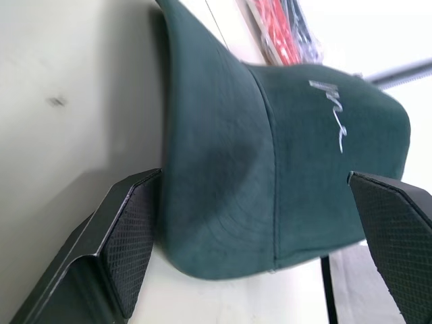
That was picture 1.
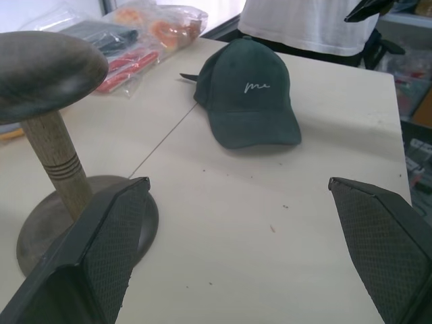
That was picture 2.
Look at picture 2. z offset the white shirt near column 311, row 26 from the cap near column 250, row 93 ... 0.305 m
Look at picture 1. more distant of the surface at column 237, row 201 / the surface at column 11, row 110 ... the surface at column 237, row 201
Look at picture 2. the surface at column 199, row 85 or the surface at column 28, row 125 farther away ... the surface at column 199, row 85
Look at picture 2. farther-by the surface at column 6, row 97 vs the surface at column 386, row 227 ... 0.079 m
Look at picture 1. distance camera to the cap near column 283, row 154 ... 0.145 m
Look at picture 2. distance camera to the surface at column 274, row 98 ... 0.458 m
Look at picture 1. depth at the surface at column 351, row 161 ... 0.168 m
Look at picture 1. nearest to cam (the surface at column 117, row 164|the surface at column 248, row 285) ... the surface at column 117, row 164
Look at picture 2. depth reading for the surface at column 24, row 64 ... 0.161 m
